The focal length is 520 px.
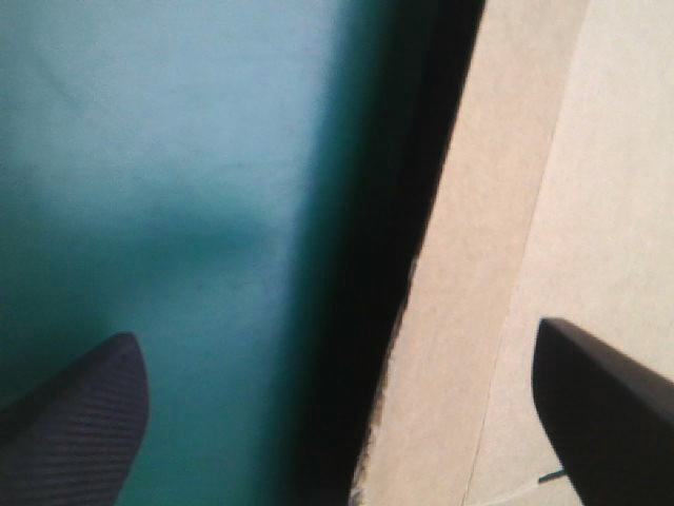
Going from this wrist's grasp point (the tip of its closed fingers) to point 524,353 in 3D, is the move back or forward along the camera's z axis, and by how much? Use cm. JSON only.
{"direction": "forward", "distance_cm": 10.7}

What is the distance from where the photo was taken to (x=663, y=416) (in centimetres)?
7.7

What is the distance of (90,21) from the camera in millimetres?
115

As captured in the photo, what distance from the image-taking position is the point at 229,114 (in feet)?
0.451

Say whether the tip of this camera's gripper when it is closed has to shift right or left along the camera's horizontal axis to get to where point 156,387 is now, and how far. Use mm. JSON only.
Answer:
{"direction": "left", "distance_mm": 49}

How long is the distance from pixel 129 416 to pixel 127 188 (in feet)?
0.171

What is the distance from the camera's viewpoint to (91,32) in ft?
0.380

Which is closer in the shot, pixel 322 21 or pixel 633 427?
pixel 633 427

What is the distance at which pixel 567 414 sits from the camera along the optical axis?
105 millimetres

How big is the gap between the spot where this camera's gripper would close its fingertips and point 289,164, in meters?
0.060

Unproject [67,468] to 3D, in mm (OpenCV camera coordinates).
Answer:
(-45, 41, 88)

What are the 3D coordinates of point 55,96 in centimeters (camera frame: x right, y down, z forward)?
(-6.0, -2.8, 11.5)

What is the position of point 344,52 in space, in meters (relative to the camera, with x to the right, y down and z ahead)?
(0.004, -0.052, 0.155)

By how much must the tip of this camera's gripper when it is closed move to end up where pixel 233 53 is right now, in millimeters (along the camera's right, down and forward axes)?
(-27, -76, 15)

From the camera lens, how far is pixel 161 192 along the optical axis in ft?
0.430

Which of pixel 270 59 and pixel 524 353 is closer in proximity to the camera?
pixel 270 59

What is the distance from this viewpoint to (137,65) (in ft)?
0.402

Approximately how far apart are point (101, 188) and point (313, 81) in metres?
0.065

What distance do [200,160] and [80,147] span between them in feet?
0.092

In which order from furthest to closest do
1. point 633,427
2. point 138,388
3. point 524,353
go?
point 524,353
point 138,388
point 633,427

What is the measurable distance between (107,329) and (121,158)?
4.3 cm

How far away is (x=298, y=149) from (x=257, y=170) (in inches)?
0.57

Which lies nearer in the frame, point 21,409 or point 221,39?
point 21,409

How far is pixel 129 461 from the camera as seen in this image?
0.111 metres

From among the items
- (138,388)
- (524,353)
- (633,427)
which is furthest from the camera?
(524,353)

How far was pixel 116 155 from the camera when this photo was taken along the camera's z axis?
124 millimetres
